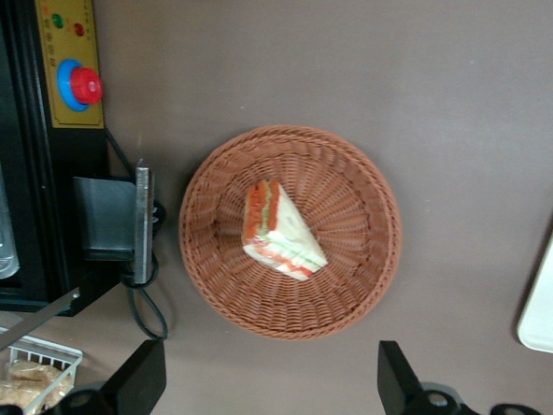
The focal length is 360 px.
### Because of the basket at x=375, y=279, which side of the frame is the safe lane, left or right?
left

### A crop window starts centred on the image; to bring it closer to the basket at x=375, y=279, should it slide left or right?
right

